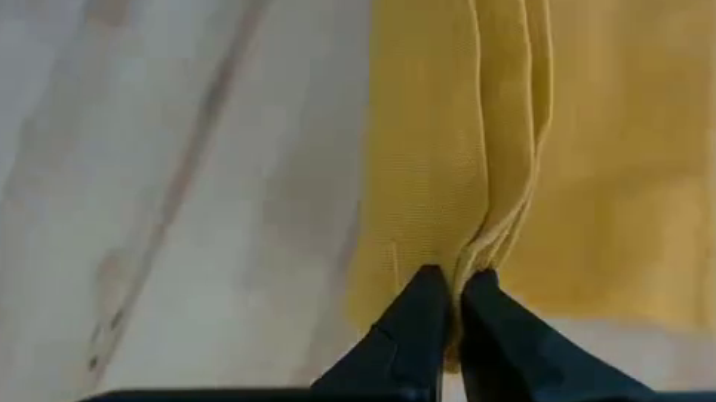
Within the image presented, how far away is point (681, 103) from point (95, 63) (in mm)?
260

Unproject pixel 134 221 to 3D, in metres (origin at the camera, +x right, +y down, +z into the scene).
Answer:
(-0.100, 0.009, 0.225)

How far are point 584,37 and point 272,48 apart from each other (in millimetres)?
132

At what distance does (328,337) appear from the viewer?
0.193 m

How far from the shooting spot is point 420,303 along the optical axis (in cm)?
8.4

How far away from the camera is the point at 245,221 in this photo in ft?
0.691

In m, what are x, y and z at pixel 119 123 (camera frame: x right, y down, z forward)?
(-0.110, -0.036, 0.235)

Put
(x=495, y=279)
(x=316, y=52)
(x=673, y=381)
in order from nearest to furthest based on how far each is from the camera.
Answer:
(x=495, y=279)
(x=673, y=381)
(x=316, y=52)

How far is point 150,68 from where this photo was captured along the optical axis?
0.775 feet

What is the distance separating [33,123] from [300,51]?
5.54 inches

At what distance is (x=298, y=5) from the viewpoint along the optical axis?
218 millimetres

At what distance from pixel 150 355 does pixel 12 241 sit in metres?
0.093

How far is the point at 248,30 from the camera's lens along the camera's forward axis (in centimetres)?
22.6

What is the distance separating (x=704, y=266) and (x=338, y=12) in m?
0.175

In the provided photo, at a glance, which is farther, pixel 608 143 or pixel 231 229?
pixel 231 229

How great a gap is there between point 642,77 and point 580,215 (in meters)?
0.059

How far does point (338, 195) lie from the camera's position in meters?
0.200

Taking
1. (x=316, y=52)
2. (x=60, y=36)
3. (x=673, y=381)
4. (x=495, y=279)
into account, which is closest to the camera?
(x=495, y=279)

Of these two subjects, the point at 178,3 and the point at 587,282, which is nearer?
the point at 587,282

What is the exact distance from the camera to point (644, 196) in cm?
16.6

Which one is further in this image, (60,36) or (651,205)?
(60,36)

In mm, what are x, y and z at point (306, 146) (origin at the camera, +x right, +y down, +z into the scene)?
(-21, -23, 206)

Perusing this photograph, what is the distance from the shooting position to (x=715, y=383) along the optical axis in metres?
0.155
